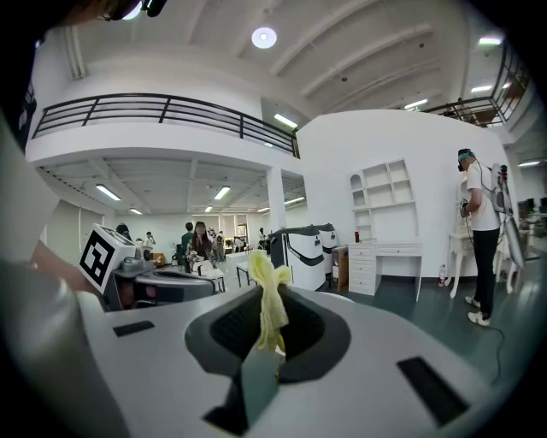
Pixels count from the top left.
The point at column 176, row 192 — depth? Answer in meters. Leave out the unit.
3.24

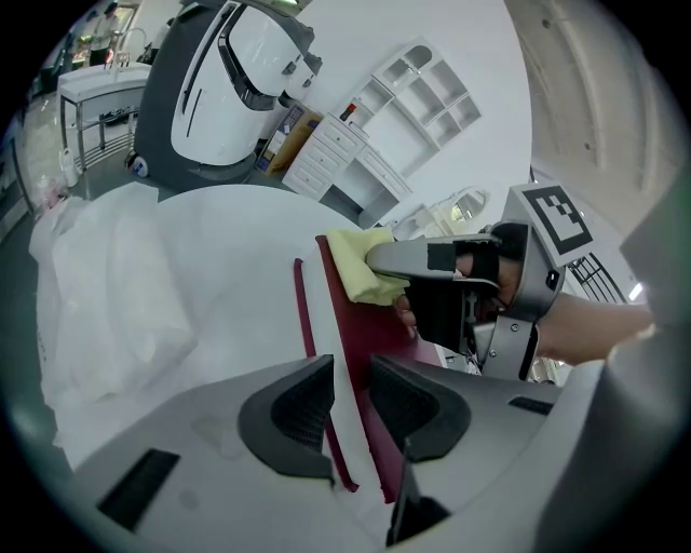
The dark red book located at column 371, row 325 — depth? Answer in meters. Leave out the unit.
0.13

